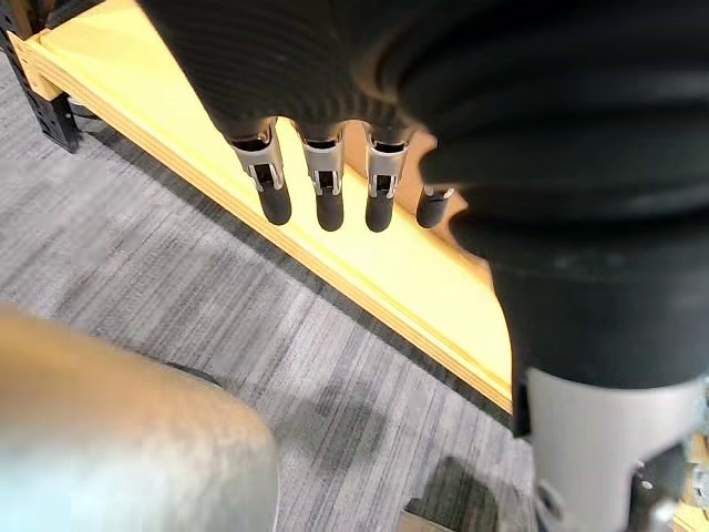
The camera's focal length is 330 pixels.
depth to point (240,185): 16.3 inches.
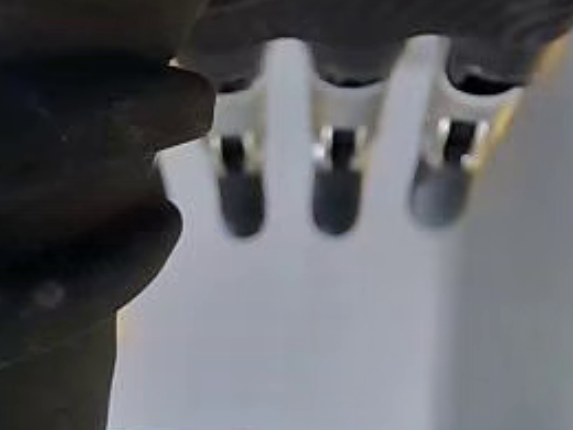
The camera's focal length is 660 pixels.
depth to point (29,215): 2.4 inches.
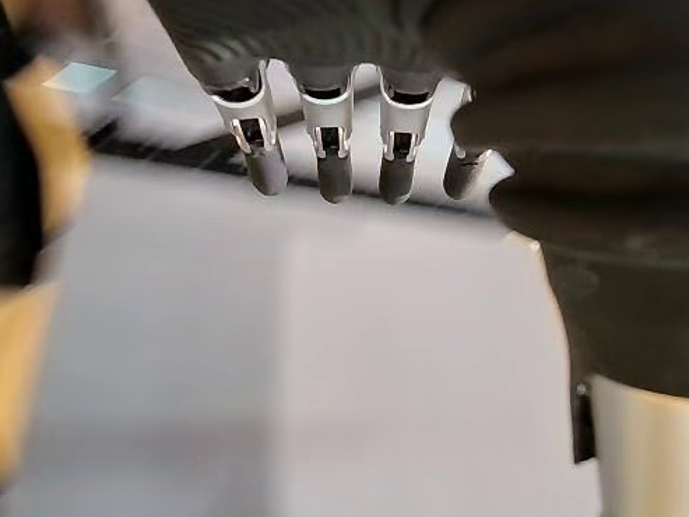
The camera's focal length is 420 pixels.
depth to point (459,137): 2.8 inches.
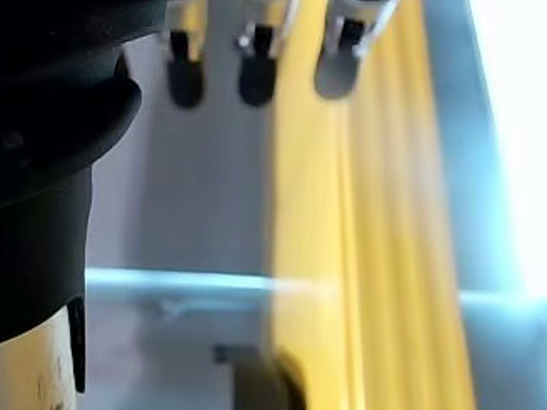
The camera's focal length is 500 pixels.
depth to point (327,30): 6.5 inches.
